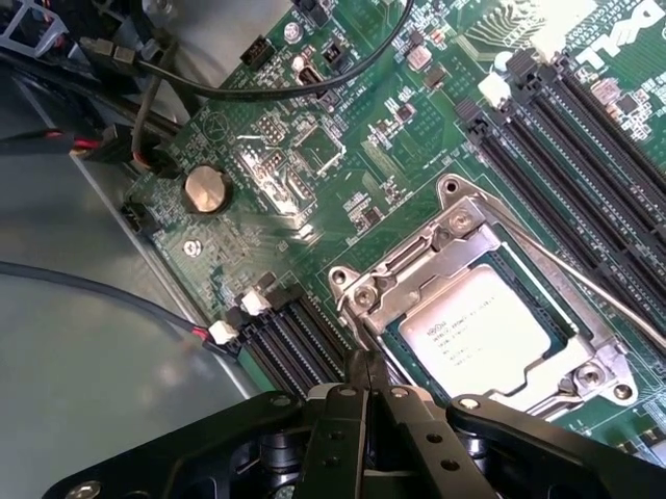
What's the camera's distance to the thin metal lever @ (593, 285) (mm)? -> About 140 mm.
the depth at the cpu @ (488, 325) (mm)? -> Maybe 147 mm.
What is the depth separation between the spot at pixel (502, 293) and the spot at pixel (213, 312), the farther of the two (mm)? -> Estimated 44 mm.
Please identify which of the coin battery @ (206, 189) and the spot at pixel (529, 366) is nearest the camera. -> the spot at pixel (529, 366)
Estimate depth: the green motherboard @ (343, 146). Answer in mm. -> The depth is 164 mm.
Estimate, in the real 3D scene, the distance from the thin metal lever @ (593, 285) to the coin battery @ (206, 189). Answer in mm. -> approx 154 mm
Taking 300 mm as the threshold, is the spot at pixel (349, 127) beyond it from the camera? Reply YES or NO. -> NO.
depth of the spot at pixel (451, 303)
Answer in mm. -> Roughly 150 mm.
